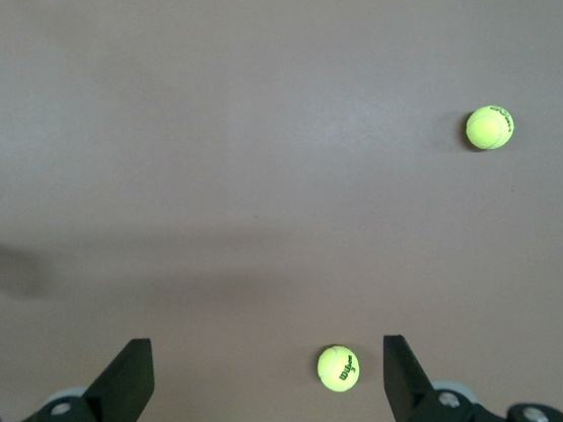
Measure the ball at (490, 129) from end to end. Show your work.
Real span ~ 6.4 cm
Endpoints: (480, 109), (499, 146)
Span in pixels = sqrt((499 - 480)**2 + (146 - 109)**2) = 42 px
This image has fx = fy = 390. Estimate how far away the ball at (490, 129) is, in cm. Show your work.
Depth = focal length * real span / span in pixels = 390 * 6.4 / 42 = 59.4 cm
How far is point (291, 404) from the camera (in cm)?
68.6
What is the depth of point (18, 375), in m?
0.677
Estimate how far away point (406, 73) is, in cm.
63.2
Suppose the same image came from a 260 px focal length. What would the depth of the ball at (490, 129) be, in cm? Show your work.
Depth = focal length * real span / span in pixels = 260 * 6.4 / 42 = 39.6 cm
